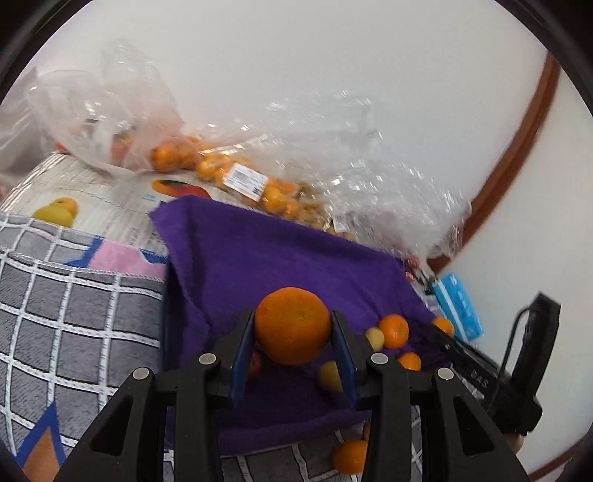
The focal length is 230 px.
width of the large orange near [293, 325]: 3.7 centimeters.
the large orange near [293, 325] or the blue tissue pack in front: The large orange.
